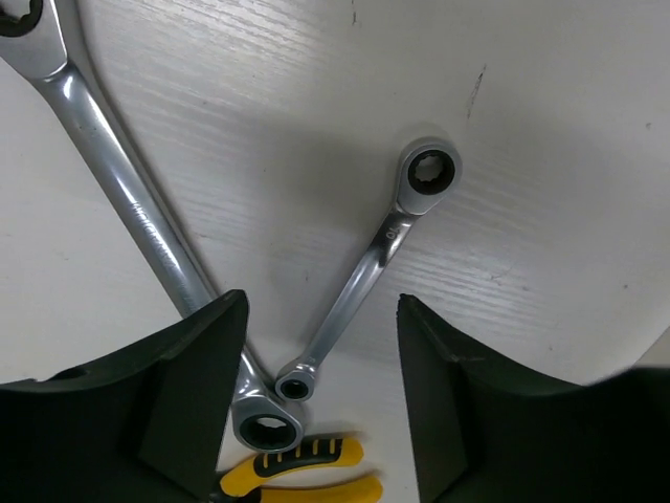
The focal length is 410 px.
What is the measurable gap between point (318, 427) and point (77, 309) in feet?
0.43

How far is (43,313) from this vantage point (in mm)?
182

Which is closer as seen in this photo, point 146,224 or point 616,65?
point 616,65

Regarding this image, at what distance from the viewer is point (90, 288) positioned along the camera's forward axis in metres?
0.17

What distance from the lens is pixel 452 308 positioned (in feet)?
0.58

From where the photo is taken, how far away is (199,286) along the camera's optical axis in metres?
0.17

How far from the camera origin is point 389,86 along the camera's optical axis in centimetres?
13.3

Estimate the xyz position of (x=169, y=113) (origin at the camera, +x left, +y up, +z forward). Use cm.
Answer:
(5.6, 4.8, 13.9)

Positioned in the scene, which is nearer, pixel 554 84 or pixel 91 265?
pixel 554 84

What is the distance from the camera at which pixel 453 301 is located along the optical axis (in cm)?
17.5

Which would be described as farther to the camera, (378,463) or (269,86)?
(378,463)

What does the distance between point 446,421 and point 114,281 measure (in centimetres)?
15.0

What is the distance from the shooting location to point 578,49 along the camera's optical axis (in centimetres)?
12.6

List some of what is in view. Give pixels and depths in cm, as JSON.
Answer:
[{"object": "short wrench", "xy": [372, 275], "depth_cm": 16.6}, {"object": "long wrench", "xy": [137, 224], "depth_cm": 15.6}]

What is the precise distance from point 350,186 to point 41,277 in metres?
0.14

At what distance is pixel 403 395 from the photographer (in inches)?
8.04

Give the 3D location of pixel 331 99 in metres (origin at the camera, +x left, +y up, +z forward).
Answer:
(0.001, 0.052, 0.136)

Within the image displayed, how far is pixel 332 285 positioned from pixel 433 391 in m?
0.09
